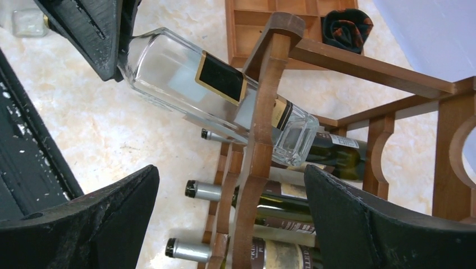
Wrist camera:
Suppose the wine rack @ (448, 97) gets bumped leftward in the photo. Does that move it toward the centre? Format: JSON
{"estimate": "yes"}

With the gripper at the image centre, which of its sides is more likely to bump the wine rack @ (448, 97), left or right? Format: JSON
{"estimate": "right"}

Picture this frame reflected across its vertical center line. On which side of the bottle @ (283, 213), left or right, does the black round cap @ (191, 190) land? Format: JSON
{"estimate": "right"}

